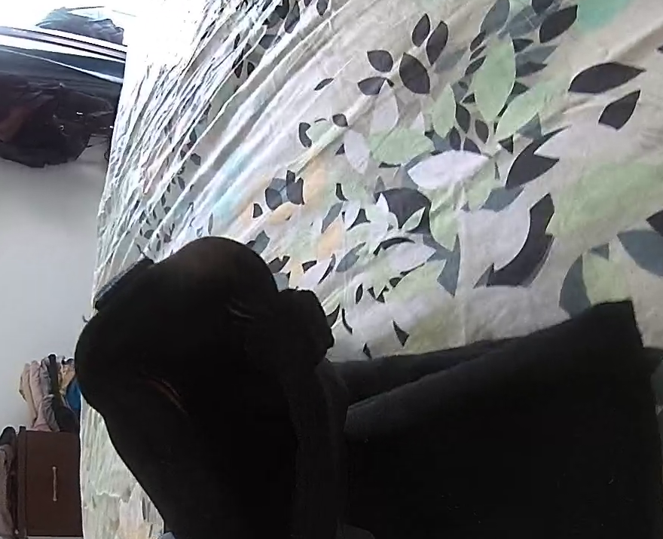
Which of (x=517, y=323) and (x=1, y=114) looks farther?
(x=1, y=114)

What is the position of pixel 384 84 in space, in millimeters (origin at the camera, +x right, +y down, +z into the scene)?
(40, -133, 311)

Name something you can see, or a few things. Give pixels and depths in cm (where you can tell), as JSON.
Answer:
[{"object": "pants", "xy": [225, 398]}, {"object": "fabric", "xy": [504, 473], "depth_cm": 14.6}, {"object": "dresser", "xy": [44, 481], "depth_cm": 129.4}]

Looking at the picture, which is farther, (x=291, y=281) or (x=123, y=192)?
(x=123, y=192)

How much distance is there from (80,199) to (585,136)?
272.5cm

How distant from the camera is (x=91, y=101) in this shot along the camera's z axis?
227.9 cm

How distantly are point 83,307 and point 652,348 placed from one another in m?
2.417

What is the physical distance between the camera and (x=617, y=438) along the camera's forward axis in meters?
0.125

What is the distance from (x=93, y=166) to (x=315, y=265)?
9.011 feet

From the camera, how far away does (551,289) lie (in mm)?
178

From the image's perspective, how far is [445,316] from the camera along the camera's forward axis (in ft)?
0.707

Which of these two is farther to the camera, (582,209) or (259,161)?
(259,161)

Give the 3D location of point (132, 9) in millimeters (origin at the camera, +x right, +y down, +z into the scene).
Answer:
(-1381, -2102, 2952)

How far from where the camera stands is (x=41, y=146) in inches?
86.83

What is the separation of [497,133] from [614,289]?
106 millimetres

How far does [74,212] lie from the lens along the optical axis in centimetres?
234.3

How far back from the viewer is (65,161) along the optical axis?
2.374 metres

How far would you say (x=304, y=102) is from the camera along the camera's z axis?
0.393 metres
